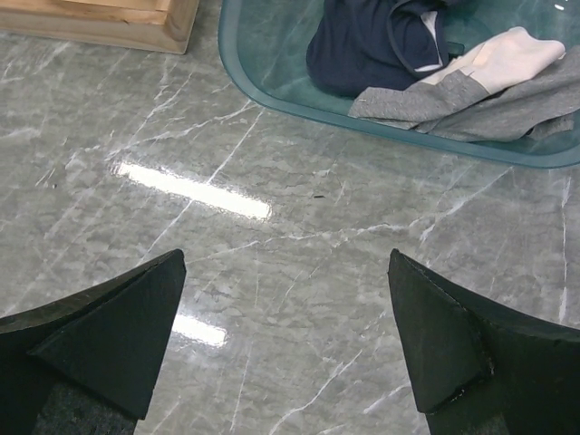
To avoid the blue bin located at (x=265, y=33), the gripper should sidestep right.
The correct sideways move for the gripper to line up with the wooden tray located at (x=148, y=24) is to the left.
